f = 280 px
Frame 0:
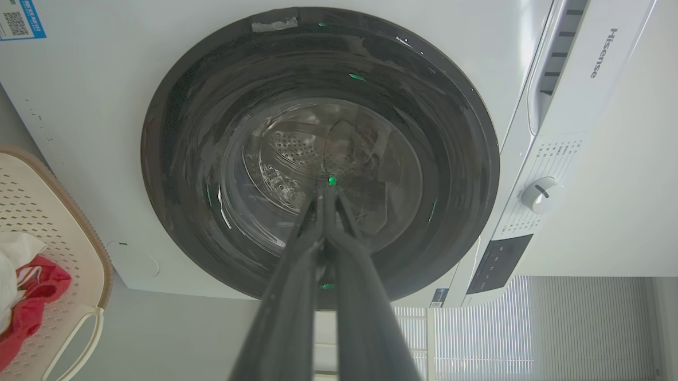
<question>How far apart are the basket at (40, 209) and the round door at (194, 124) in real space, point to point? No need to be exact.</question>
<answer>0.25 m</answer>
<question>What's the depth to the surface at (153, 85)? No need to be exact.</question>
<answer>0.35 m</answer>
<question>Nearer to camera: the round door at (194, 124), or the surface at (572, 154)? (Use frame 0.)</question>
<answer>the round door at (194, 124)</answer>
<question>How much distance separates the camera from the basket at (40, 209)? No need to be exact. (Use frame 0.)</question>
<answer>0.36 m</answer>
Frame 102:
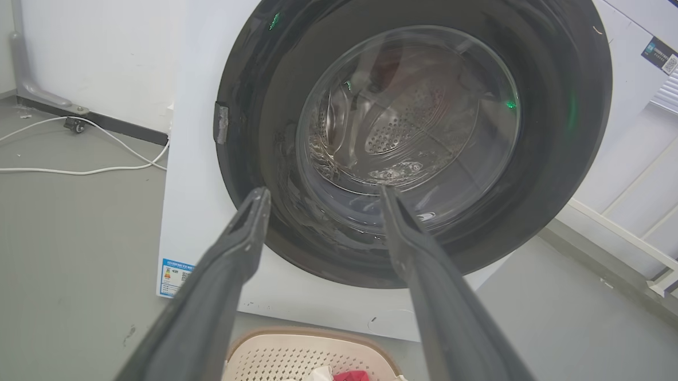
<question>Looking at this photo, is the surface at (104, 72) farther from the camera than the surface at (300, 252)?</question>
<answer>yes</answer>
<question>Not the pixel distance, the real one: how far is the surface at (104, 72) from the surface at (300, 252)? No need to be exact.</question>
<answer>0.97 m</answer>
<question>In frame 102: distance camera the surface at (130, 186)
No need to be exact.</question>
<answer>0.82 m</answer>
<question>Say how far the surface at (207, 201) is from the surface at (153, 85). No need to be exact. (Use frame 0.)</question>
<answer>0.18 m</answer>
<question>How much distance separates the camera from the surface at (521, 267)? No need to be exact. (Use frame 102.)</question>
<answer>1.21 m</answer>
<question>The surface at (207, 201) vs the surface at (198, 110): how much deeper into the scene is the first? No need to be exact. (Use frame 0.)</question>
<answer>0.09 m</answer>
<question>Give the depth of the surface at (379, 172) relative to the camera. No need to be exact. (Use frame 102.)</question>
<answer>0.47 m</answer>
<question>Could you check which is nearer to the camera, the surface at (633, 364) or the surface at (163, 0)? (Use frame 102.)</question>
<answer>the surface at (163, 0)</answer>
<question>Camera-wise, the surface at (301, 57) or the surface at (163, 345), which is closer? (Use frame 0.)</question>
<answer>the surface at (301, 57)</answer>
